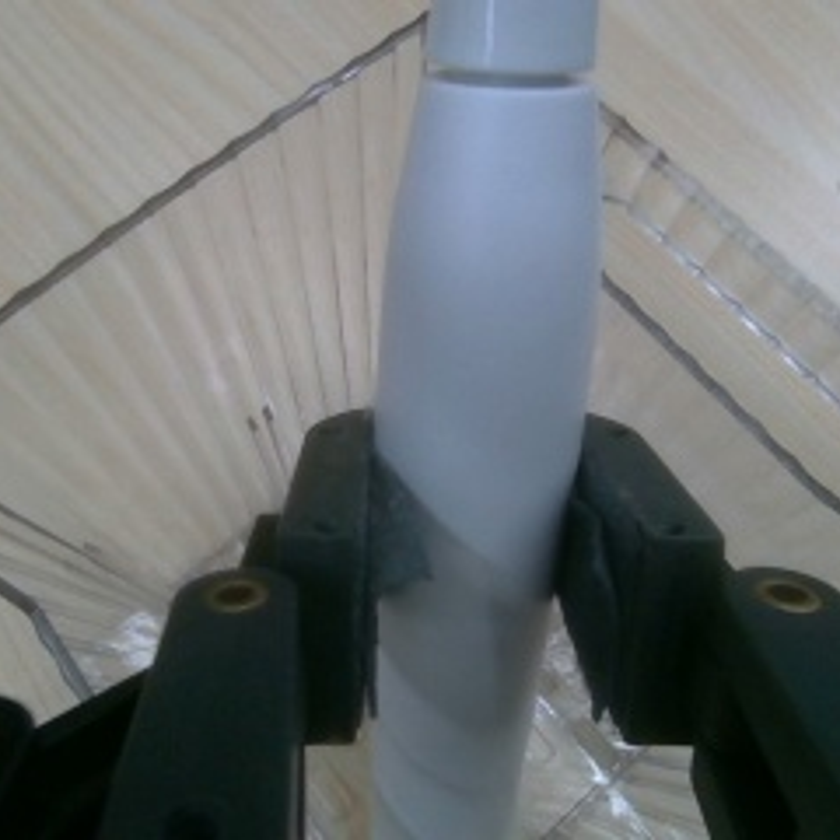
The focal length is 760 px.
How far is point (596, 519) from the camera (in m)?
0.09
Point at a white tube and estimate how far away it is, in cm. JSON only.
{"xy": [495, 236], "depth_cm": 7.8}
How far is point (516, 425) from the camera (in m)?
0.08
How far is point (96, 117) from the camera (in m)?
0.23
